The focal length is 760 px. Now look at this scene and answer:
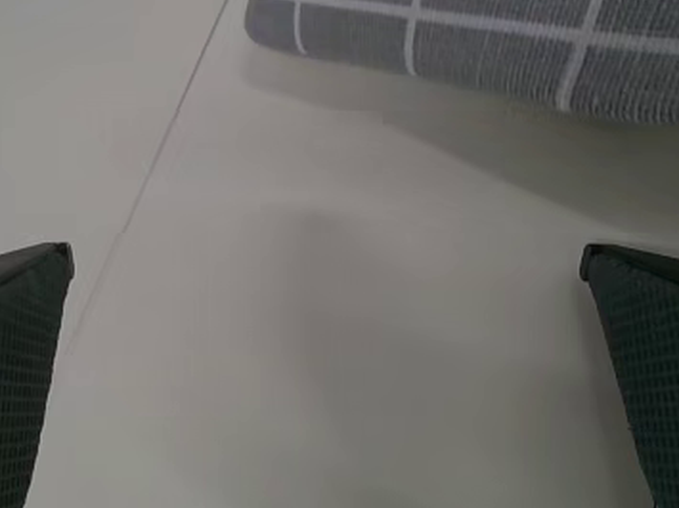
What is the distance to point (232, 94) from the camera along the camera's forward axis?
0.184 m

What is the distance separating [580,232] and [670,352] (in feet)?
0.085

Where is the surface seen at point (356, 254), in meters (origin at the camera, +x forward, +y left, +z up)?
(0.137, -0.003, 0.000)

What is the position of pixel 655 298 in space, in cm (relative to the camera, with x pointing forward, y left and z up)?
(8.8, -3.5, -0.5)

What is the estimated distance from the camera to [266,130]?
168 mm

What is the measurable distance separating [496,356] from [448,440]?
14 mm

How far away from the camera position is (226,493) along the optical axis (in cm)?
14.3

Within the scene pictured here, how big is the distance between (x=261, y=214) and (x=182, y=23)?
0.273ft

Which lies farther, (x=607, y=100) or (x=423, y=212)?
(x=423, y=212)

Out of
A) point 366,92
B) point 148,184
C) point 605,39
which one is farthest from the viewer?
point 148,184

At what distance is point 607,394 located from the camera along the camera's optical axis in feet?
0.333

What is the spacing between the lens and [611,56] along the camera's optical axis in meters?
0.093

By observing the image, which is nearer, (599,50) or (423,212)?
(599,50)

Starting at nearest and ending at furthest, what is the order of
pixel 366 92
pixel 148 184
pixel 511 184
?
pixel 511 184 < pixel 366 92 < pixel 148 184

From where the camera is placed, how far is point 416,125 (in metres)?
0.133

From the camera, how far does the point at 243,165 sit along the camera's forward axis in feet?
0.562

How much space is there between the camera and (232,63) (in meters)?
0.188

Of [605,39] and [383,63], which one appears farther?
[383,63]

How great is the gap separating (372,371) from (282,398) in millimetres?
21

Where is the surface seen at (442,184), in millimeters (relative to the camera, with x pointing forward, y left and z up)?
(127, -17, 12)

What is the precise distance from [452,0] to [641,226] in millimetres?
42

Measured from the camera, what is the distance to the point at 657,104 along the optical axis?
9.1 cm

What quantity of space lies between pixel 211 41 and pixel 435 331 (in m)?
0.115
